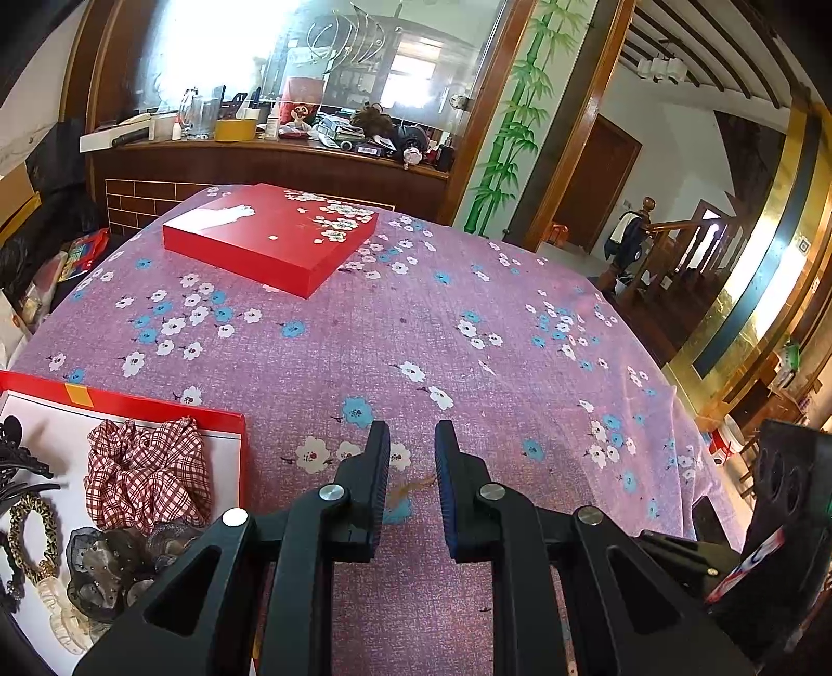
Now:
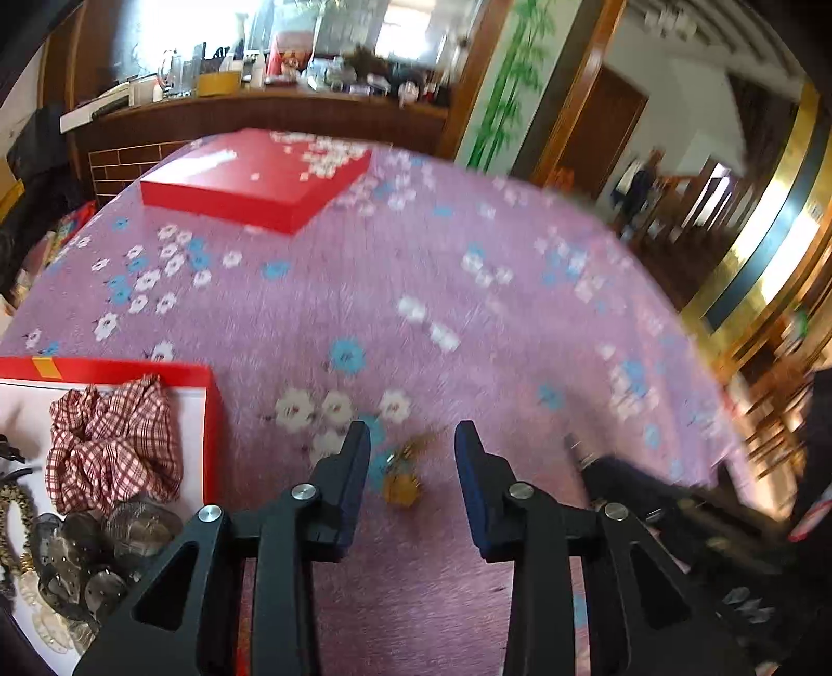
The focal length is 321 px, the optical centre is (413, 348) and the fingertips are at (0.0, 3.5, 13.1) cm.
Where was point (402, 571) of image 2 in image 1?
[402, 592]
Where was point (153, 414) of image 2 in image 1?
[191, 451]
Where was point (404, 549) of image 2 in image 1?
[405, 573]
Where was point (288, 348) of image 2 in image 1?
[306, 402]
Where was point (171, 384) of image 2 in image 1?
[204, 426]
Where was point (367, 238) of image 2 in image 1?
[374, 303]
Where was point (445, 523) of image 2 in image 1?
[439, 553]
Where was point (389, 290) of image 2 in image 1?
[393, 353]
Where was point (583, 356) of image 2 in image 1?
[566, 411]
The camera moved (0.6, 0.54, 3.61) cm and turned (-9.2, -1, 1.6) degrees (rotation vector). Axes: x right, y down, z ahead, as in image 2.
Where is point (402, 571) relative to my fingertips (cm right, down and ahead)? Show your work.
Same point in image 1: (402, 592)
Lens distortion: too large to triangulate
Depth by eye ≈ 13.2 cm
Right of the camera ≈ -0.6 cm
Down from the camera ≈ 11.2 cm
Offset = (right, down, depth) - fingertips = (-0.6, 11.2, 13.2) - (0.0, 3.5, 13.1) = (-0.6, 7.7, 0.1) cm
If I closed now, would that point be between the fingertips? no
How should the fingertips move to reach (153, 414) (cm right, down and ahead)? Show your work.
Same point in image 1: (191, 451)
Lens distortion: too large to triangulate
Depth by eye ≈ 11.6 cm
Right of the camera ≈ -12.8 cm
Down from the camera ≈ 3.2 cm
Offset = (right, down, depth) - fingertips = (-12.8, 3.2, 11.6) - (0.0, 3.5, 13.1) = (-12.8, -0.3, -1.5) cm
If I closed now, would that point be between the fingertips? no
